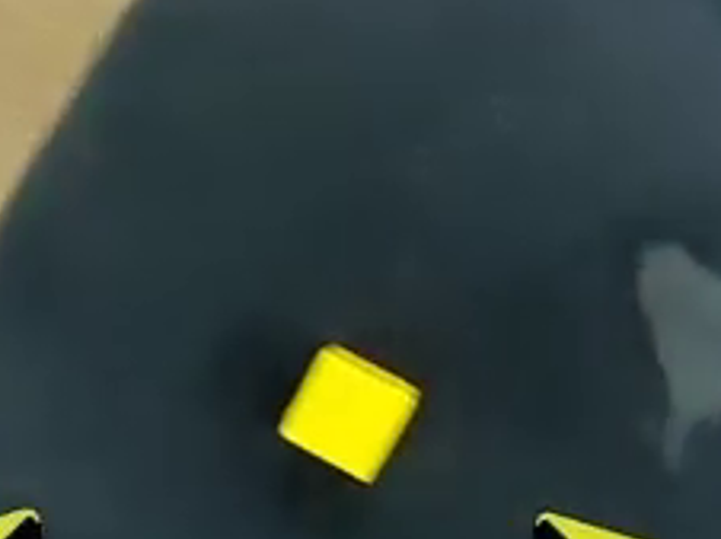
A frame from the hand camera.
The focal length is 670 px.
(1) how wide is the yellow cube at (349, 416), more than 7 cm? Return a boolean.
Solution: False
